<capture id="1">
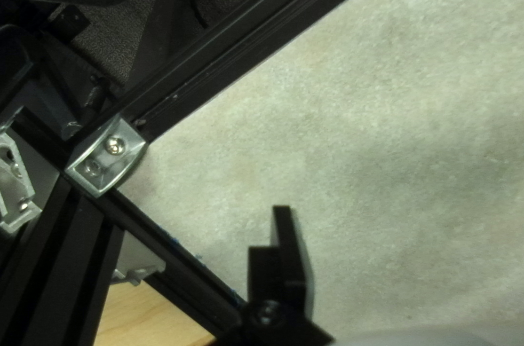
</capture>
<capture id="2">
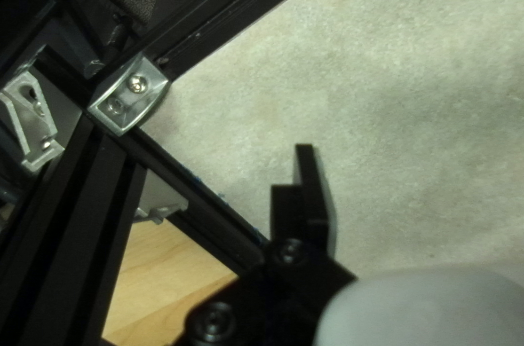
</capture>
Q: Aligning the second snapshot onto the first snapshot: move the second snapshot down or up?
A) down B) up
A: A
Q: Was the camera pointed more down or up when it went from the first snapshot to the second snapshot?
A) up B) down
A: B
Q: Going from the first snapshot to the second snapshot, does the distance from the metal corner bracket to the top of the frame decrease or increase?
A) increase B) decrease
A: B
